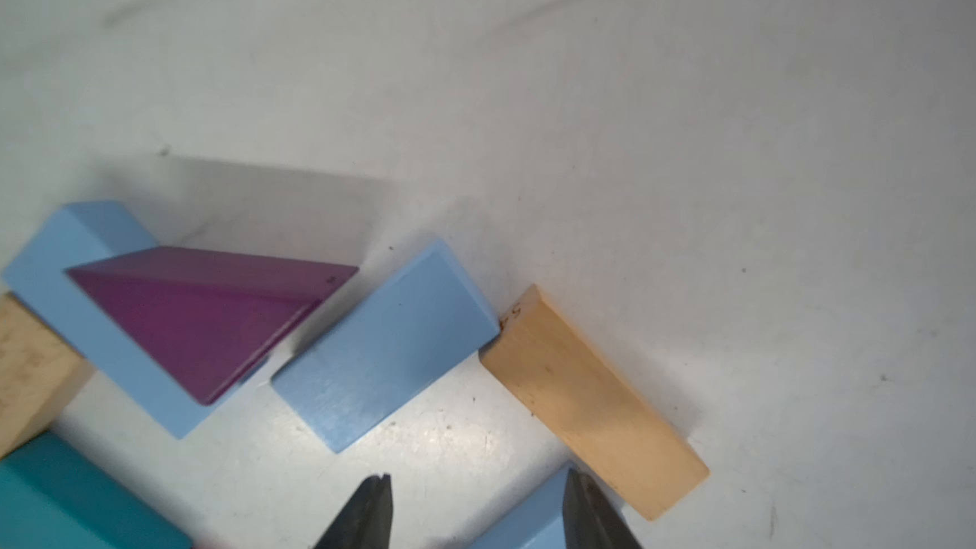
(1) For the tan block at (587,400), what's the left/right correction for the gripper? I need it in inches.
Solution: right 1.2 in
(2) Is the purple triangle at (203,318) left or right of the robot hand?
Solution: left
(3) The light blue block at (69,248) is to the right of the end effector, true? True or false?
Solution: false
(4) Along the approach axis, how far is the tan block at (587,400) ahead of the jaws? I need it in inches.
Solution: approximately 0.7 in
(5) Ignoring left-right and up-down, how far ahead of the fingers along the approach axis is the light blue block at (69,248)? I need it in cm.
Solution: approximately 2.4 cm
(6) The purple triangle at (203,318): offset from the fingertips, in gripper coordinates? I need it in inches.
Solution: left 2.5 in / up 1.7 in / forward 0.3 in
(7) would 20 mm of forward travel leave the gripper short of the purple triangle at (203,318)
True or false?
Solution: false
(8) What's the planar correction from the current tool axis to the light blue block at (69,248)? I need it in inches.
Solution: left 4.1 in / up 2.1 in
